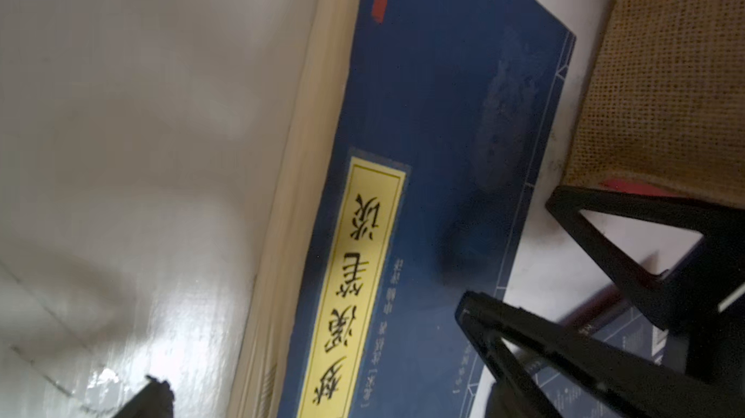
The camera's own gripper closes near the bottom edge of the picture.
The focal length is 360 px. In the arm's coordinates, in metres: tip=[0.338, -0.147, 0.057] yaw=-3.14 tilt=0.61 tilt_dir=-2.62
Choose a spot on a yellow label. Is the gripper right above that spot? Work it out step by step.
Yellow label: at (369, 206)
Where the gripper would land: (274, 332)
Error right in the image ≈ 0.037 m
Error up in the image ≈ 0.040 m
Image right, in the arm's axes = (cos(yaw), sin(yaw)) = (cos(-3.14), sin(-3.14)) = (-1.000, -0.002)
Image up, in the arm's axes = (-sin(yaw), cos(yaw)) = (0.002, -1.000)
Move = error right × image right + error up × image up = 0.037 × (-1.000, -0.002) + 0.040 × (0.002, -1.000) = (-0.037, -0.040) m
New position = tip + move = (0.338, -0.147) + (-0.037, -0.040) = (0.301, -0.187) m
Length of the move = √((-0.037)² + (-0.040)²) = 0.054 m
Lined up (within 0.02 m)? 0.054 ≥ 0.02, so no
